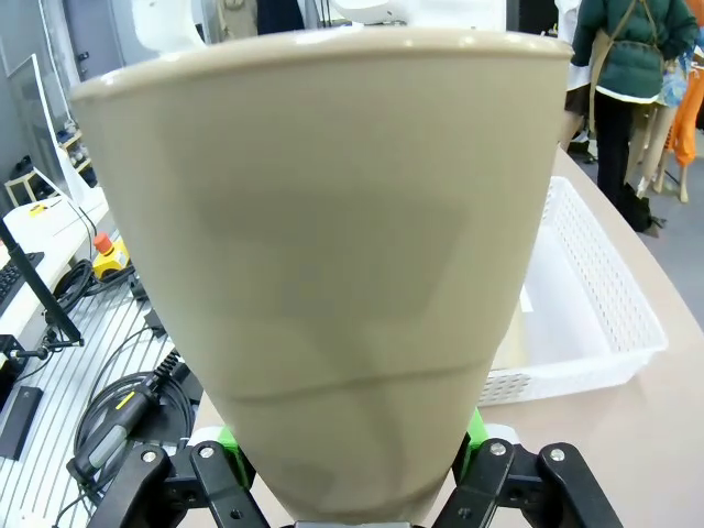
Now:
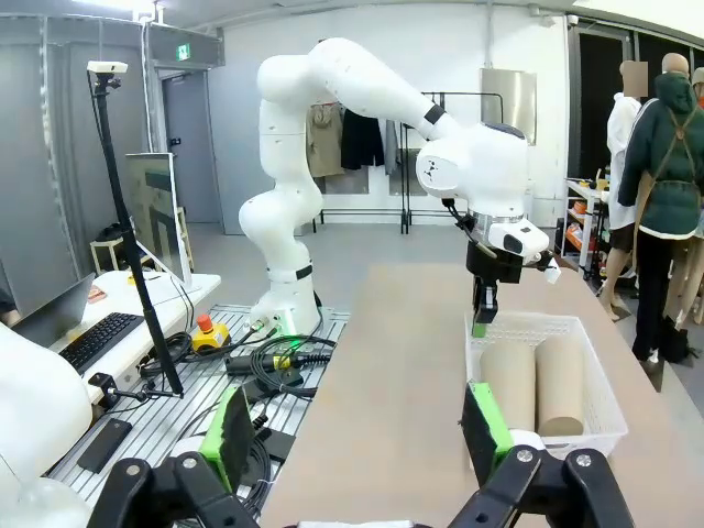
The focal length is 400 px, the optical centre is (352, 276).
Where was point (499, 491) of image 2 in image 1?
on the gripper
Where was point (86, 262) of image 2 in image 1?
[5, 203]
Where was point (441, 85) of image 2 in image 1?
out of view
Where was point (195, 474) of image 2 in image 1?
on the gripper
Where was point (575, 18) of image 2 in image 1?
out of view
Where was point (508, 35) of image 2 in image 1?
out of view
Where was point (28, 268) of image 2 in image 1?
out of view
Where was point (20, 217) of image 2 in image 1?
out of view
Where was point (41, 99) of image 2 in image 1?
out of view
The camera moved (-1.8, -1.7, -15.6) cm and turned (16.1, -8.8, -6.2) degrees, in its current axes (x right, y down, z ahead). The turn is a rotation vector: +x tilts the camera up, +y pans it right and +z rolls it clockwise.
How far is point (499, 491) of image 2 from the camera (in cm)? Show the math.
Same point in image 1: it moves with the camera, so can't triangulate
Depth ≈ 7.8 cm
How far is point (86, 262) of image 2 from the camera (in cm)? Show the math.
Same point in image 1: (5, 203)
Lens distortion: too large to triangulate
Depth ≈ 270.1 cm
